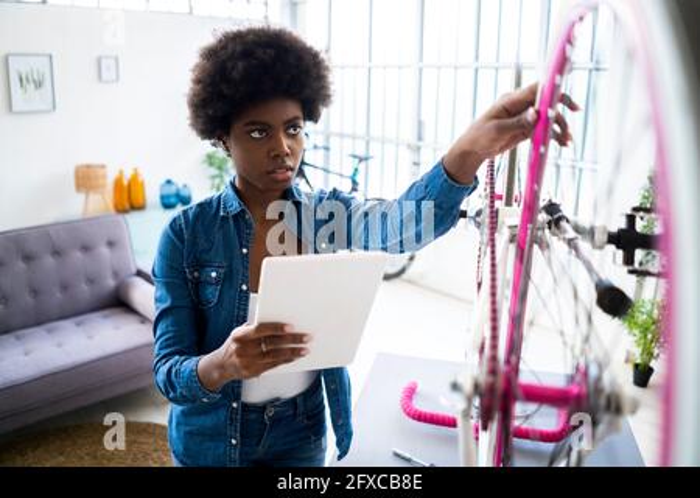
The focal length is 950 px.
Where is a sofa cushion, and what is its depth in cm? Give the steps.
Location: (139, 296)
Opposite edges: (125, 279), (154, 319)
Size in pixels = sqrt((154 - 125)^2 + (319 - 279)^2) = 49 px
Physical size ≈ 20.7 cm
Depth = focal length * physical size / size in pixels = 950 * 20.7 / 49 = 401.3 cm
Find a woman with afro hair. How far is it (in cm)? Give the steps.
Location: (240, 235)
Opposite edges: (199, 462), (327, 64)
Size in pixels = sqrt((327 - 199)^2 + (462 - 64)^2) = 418 px
Physical size ≈ 77.6 cm
Depth = focal length * physical size / size in pixels = 950 * 77.6 / 418 = 176.4 cm
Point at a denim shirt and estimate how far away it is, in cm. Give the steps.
Location: (224, 299)
Opposite edges: (159, 389), (439, 162)
Size in pixels = sqrt((439 - 159)^2 + (389 - 162)^2) = 360 px
Physical size ≈ 66.9 cm
Depth = focal length * physical size / size in pixels = 950 * 66.9 / 360 = 176.5 cm
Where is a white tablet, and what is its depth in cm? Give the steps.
Location: (321, 302)
Opposite edges: (263, 374), (383, 252)
Size in pixels = sqrt((383 - 263)^2 + (374 - 252)^2) = 171 px
Physical size ≈ 26.7 cm
Depth = focal length * physical size / size in pixels = 950 * 26.7 / 171 = 148.3 cm
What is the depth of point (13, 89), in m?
5.449
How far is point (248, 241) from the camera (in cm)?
178.9
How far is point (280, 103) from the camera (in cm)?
173.1
